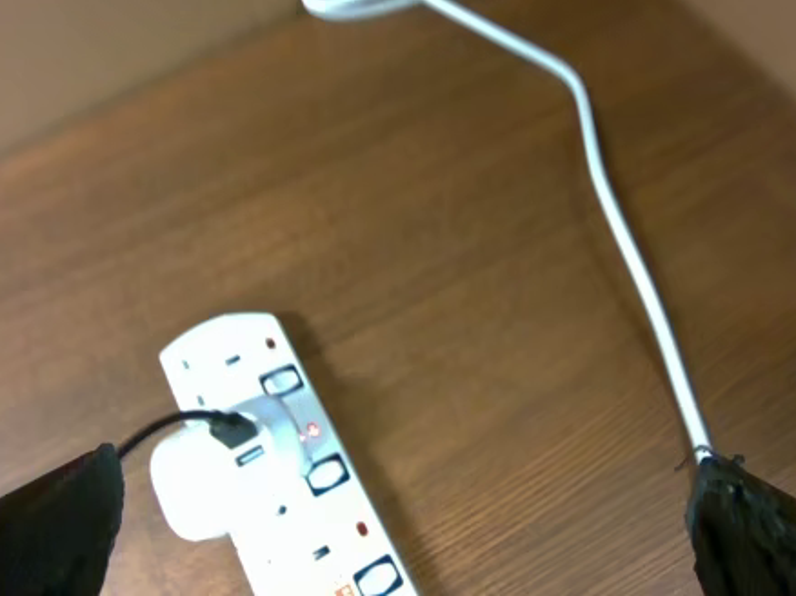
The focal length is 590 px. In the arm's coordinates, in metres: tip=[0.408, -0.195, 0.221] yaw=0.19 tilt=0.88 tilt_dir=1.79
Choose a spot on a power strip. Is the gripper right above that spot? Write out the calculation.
Power strip: pixel (273, 489)
Where the gripper would land: (422, 531)
Error right in the picture ≈ -0.066 m
Error up in the picture ≈ 0.016 m
Picture right, in the arm's axes = (cos(yaw), sin(yaw)) = (cos(0.19), sin(0.19)) = (0.982, 0.189)
Picture up, in the arm's axes = (-sin(yaw), cos(yaw)) = (-0.189, 0.982)
Move = error right * picture right + error up * picture up = -0.066 * (0.982, 0.189) + 0.016 * (-0.189, 0.982) = (-0.068, 0.003) m
New position = tip + move = (0.408, -0.195) + (-0.068, 0.003) = (0.340, -0.192) m
Length of the move = sqrt((-0.068)^2 + 0.003^2) = 0.068 m
Lined up (within 0.02 m)? 0.068 >= 0.02, so no
